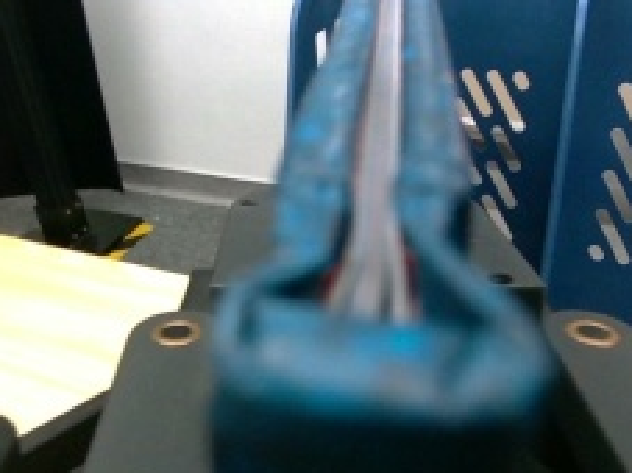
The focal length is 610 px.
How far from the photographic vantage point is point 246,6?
144.2 centimetres

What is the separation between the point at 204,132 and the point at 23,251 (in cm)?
116.8

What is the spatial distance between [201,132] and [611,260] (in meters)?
1.527

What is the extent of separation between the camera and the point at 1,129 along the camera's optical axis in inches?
62.92

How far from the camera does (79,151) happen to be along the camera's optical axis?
1.565 m

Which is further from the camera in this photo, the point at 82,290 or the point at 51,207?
the point at 51,207

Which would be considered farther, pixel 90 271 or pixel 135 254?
pixel 135 254

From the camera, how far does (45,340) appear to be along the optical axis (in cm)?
46.3

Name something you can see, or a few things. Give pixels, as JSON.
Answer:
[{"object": "blue book", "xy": [377, 324]}]

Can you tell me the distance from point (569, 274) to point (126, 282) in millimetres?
364

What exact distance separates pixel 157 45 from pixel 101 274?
122.3 cm

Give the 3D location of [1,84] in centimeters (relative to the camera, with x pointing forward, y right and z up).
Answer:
(144.0, -77.4, 37.3)

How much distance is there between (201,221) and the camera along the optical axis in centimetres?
170.5

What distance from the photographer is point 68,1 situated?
4.433 feet

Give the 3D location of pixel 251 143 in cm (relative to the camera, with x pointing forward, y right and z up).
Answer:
(165.8, -17.7, 25.9)

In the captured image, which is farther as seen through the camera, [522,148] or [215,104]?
[215,104]

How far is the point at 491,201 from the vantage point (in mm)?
286

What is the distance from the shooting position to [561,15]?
229mm
